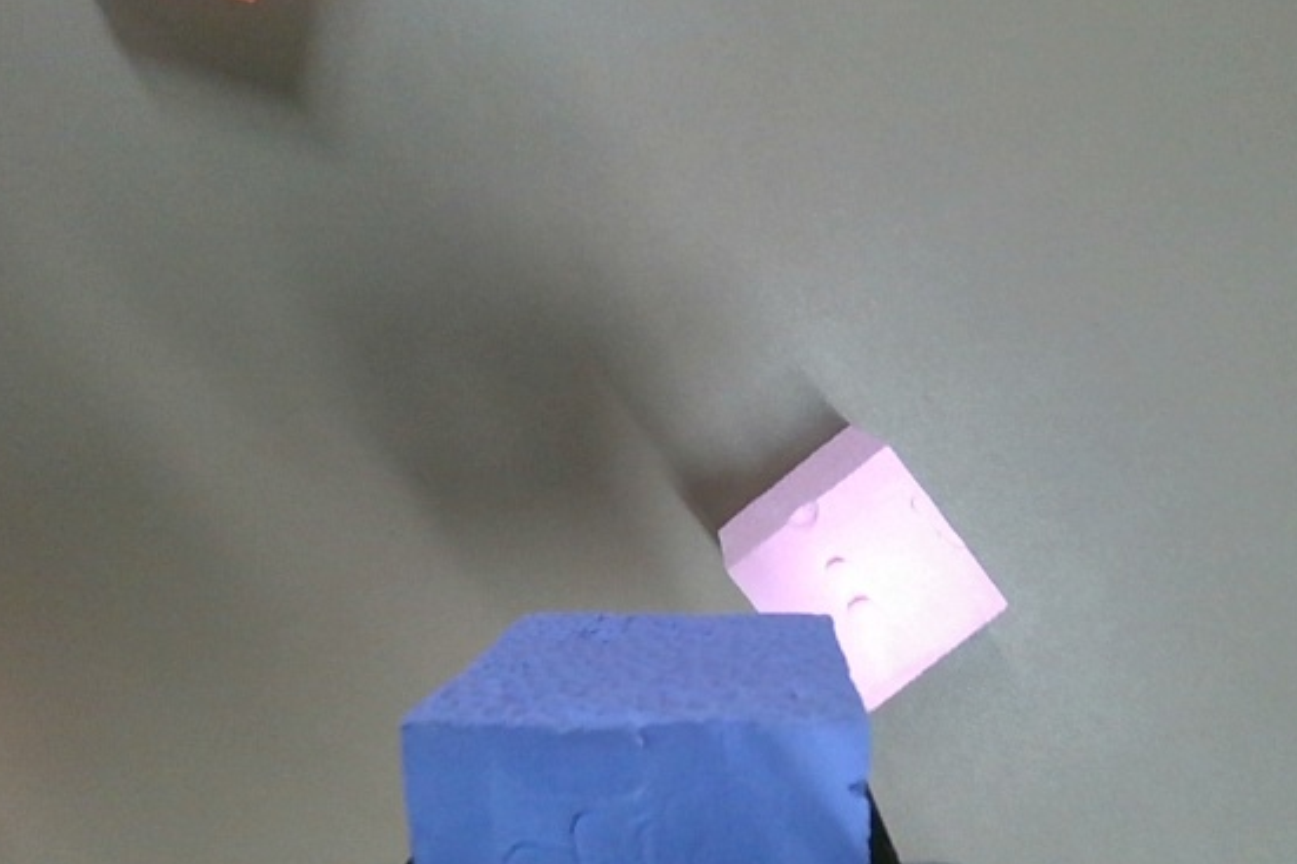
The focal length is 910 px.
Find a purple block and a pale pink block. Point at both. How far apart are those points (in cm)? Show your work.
Purple block: pixel (636, 789), depth: about 11.9 cm
Pale pink block: pixel (846, 540), depth: about 26.4 cm
Difference in the image plane: about 5.1 cm
Depth difference = 26.4 - 11.9 = 14.5 cm
Distance = sqrt(difference in the image plane^2 + depth difference^2) = sqrt(5.1^2 + 14.5^2) = 15.4 cm
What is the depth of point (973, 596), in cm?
26.6
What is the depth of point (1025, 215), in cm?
31.0
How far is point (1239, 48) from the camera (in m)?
0.30
